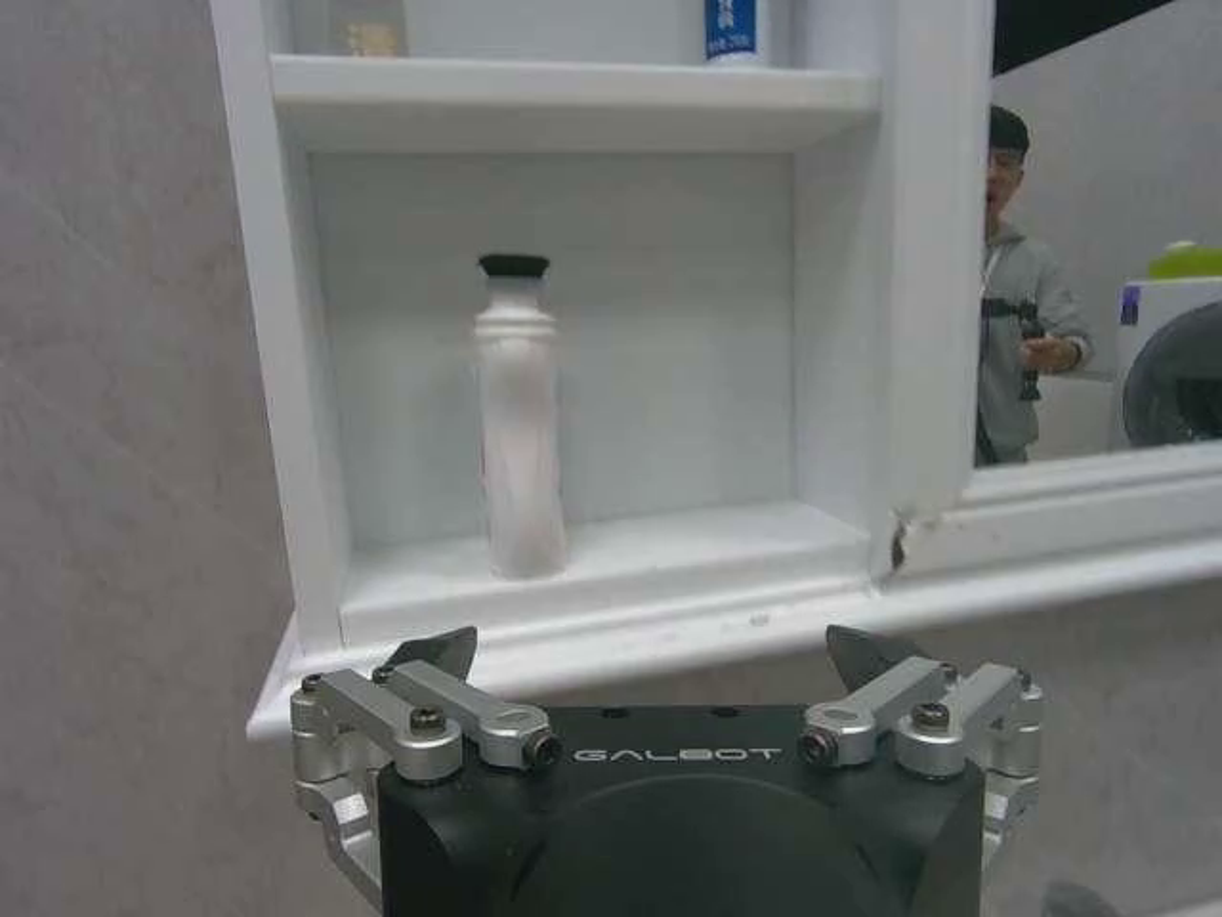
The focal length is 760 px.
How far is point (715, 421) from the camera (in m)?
0.461
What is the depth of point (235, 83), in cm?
28.4
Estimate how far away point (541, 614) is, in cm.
35.8
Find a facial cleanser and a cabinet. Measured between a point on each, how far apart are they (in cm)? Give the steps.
Facial cleanser: at (520, 417), depth ≈ 34.3 cm
Cabinet: at (575, 102), depth ≈ 32.0 cm
Difference across the image ≈ 13.5 cm
Depth difference = 34.3 - 32.0 = 2.3 cm
Total distance = sqrt(difference across the image^2 + depth difference^2) = sqrt(13.5^2 + 2.3^2) = 13.7 cm
